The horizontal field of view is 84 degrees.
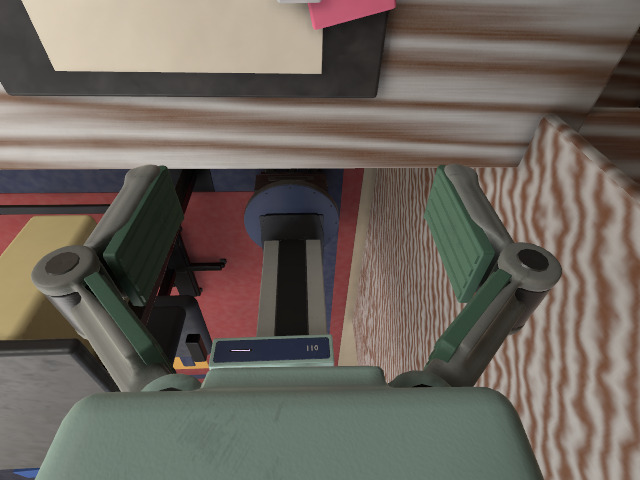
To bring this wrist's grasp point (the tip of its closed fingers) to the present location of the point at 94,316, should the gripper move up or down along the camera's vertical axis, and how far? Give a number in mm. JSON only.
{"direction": "down", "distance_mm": 37}

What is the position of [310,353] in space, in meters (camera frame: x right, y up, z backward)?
(-0.027, -0.322, -1.002)

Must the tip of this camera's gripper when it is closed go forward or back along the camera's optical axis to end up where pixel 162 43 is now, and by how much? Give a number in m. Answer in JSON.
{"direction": "forward", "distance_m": 0.298}

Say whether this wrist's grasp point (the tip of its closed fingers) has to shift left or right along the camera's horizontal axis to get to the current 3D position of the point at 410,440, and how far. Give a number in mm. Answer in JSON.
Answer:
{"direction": "right", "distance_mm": 19}

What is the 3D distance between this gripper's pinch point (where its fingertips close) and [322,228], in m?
1.504

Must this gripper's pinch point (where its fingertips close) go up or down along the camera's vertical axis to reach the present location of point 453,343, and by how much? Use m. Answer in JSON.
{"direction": "down", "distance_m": 0.041}

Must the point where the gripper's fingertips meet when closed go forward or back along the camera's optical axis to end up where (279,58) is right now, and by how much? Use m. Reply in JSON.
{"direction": "forward", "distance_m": 0.316}

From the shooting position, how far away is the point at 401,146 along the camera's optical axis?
566mm

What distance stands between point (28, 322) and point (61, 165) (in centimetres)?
40.2

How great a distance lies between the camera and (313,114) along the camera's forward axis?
0.521 metres

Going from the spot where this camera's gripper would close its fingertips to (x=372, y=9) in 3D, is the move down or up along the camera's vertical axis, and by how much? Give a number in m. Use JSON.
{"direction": "up", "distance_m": 0.248}

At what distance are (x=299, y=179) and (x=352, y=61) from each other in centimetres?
114.0

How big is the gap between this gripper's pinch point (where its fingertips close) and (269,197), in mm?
1398

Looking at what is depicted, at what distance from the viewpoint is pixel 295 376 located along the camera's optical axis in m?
0.062

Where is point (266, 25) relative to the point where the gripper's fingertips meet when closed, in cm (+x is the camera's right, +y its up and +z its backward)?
(-5.8, 23.9, -29.0)

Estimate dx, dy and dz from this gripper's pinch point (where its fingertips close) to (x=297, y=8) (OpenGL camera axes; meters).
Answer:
(-0.020, 0.253, -0.279)

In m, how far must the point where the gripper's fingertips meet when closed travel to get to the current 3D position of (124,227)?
0.062

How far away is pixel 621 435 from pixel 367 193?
4.869 feet

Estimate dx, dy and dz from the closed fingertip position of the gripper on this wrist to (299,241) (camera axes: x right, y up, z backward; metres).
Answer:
(-0.090, -0.026, -1.523)

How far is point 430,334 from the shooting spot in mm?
1029
